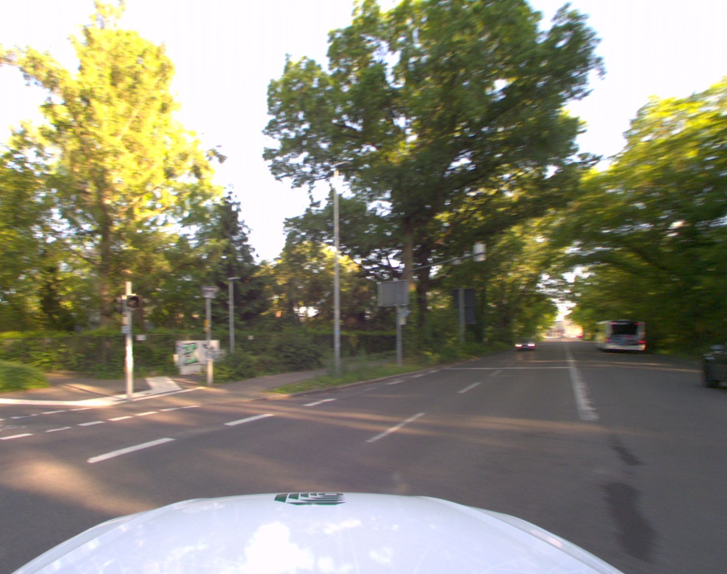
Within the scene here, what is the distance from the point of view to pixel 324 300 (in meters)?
43.5

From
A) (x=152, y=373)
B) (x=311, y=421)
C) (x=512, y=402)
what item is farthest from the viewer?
(x=152, y=373)

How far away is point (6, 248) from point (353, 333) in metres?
24.8

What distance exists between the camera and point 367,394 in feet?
41.6

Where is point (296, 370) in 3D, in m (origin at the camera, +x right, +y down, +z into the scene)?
(-3.19, 3.79, 18.89)

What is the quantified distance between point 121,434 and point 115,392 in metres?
7.16

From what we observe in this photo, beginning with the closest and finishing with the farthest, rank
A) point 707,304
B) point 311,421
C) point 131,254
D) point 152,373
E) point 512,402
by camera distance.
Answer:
point 311,421
point 512,402
point 152,373
point 131,254
point 707,304

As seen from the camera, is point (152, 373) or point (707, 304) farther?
point (707, 304)

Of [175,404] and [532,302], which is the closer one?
[175,404]

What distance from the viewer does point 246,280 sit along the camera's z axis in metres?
26.1

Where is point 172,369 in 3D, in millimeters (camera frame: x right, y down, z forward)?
(-8361, 3517, 17056)

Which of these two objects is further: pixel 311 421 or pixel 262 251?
pixel 262 251

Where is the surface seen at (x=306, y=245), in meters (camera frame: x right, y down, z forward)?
(-2.87, -1.95, 20.37)

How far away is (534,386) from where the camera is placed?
13405 millimetres

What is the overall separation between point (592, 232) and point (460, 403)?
1045 inches

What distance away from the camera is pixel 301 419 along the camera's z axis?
27.4 feet

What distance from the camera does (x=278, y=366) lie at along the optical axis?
17.7 metres

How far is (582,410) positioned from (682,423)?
5.09 ft

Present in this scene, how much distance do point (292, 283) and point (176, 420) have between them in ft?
117

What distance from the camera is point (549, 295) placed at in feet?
242

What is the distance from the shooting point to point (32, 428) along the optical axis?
23.9ft

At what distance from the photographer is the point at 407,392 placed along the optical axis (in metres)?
13.1

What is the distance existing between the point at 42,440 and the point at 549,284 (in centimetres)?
7235
